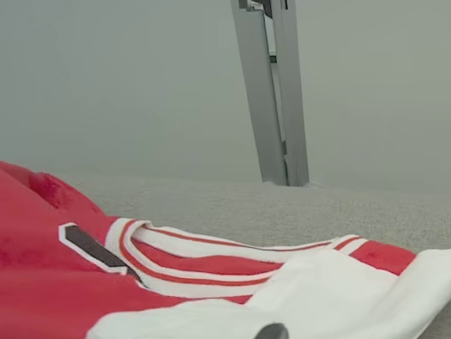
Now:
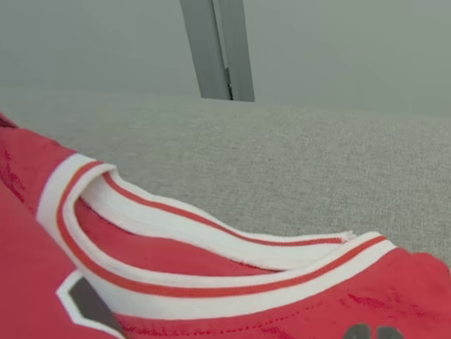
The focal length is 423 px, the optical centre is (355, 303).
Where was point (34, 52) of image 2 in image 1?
[118, 140]
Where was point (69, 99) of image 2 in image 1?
[161, 191]
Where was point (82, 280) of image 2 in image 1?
moved
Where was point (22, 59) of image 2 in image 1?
[107, 145]
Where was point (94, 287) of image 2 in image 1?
moved
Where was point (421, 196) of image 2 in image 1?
out of view
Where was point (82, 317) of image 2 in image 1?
moved
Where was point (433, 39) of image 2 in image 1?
out of view
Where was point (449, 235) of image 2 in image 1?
out of view
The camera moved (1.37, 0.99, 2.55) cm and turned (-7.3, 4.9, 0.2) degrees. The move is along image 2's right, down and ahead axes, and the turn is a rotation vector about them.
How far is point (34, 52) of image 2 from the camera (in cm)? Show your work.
Same point in image 1: (118, 140)
Lens distortion: too large to triangulate
Estimated depth ~ 55.8 cm
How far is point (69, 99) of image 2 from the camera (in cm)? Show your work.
Same point in image 1: (161, 191)
Lens distortion: too large to triangulate
Estimated depth ~ 29.3 cm
